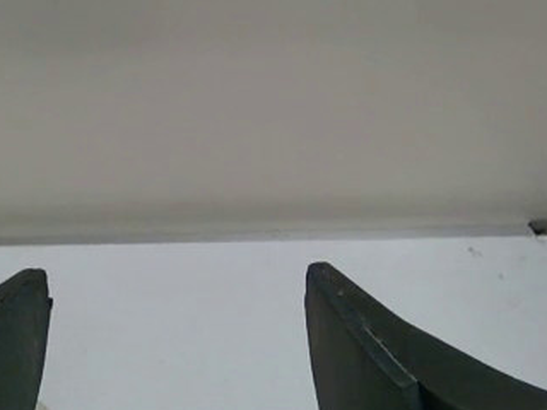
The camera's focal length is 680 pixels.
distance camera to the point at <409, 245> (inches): 29.4
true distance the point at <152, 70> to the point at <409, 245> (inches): 13.0
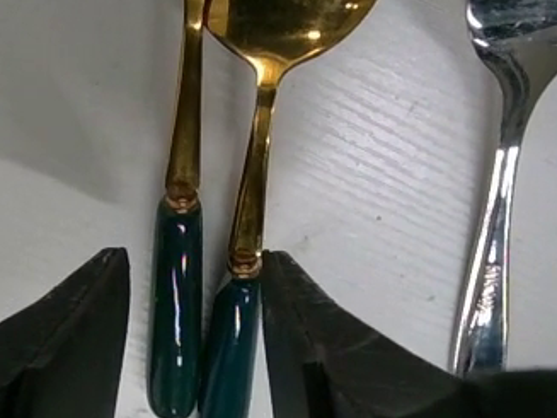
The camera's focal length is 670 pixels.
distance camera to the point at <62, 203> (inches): 6.1
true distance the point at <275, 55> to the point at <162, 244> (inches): 2.1
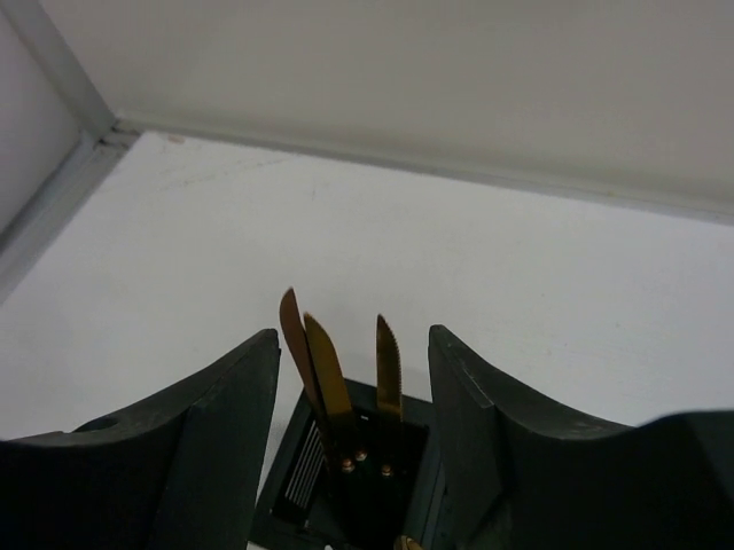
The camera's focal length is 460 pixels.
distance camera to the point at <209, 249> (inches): 20.9
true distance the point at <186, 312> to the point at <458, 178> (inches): 14.3
